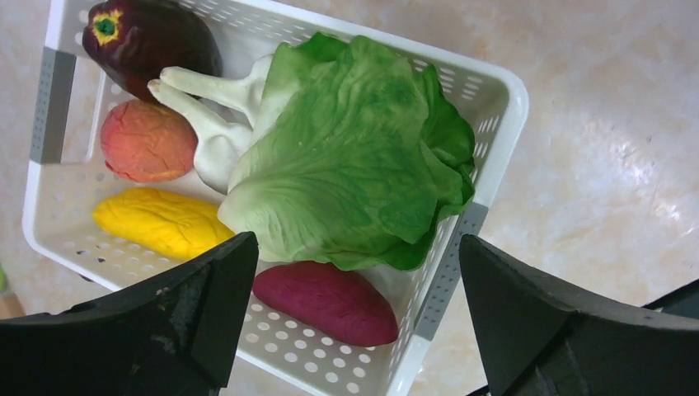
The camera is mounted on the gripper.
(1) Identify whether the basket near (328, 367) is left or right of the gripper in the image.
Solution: left
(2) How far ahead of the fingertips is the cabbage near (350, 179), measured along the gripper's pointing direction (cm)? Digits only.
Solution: 3.5
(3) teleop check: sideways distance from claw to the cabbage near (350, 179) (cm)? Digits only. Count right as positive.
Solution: -0.2
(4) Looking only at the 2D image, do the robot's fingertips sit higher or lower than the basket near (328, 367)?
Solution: higher
